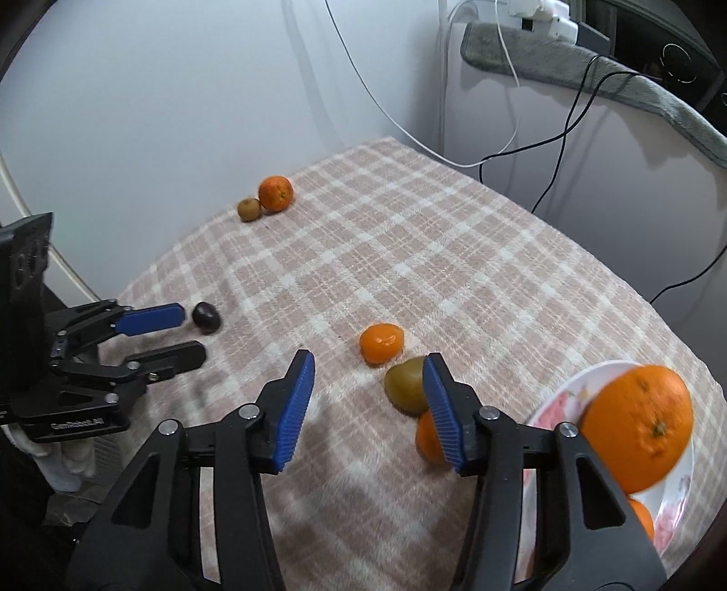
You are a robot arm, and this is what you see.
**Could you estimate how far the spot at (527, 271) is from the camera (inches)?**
Around 8.2 in

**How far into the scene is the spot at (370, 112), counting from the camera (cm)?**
Around 34.9 cm

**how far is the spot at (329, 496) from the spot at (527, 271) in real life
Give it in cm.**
Around 22.3 cm

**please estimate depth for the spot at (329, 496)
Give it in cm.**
Around 12.9 cm

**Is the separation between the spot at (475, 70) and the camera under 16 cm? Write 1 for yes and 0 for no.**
0

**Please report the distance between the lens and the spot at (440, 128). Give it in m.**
Around 0.452 m

